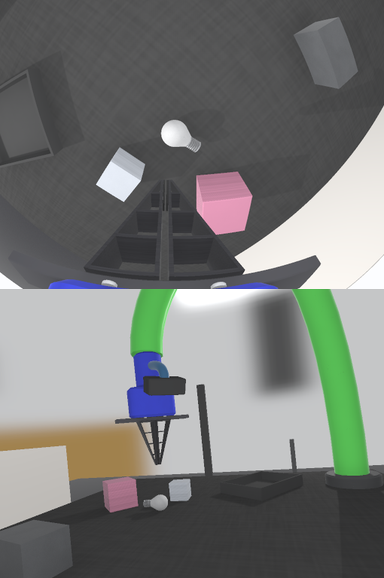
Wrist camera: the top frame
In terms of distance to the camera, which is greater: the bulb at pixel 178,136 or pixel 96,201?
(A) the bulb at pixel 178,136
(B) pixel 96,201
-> (B) pixel 96,201
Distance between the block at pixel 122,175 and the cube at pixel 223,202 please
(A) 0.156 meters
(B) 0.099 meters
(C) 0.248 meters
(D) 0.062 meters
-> (B) 0.099 meters
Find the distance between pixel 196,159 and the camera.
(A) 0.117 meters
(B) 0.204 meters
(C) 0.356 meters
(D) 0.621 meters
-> (B) 0.204 meters
